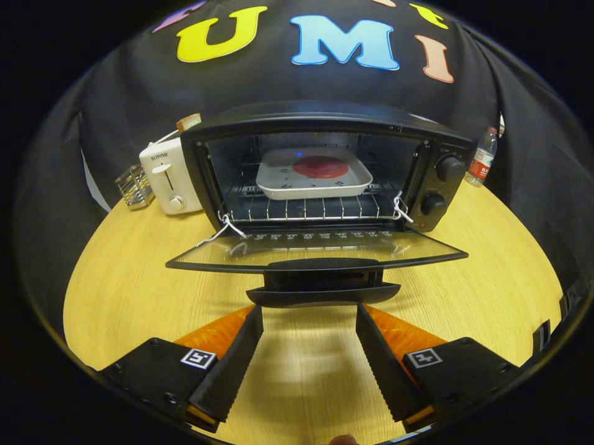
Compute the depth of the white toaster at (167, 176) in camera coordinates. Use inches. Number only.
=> 11
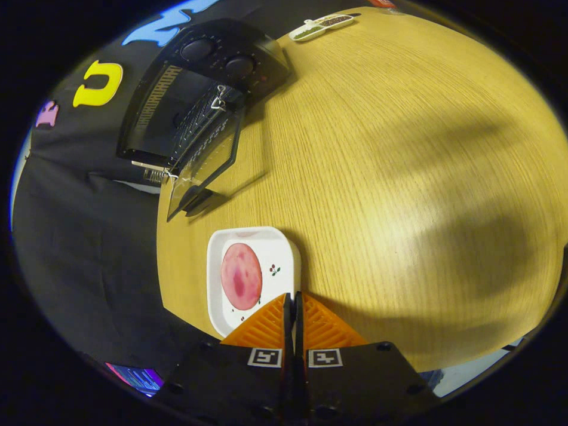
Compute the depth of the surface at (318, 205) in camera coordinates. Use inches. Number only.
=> 6
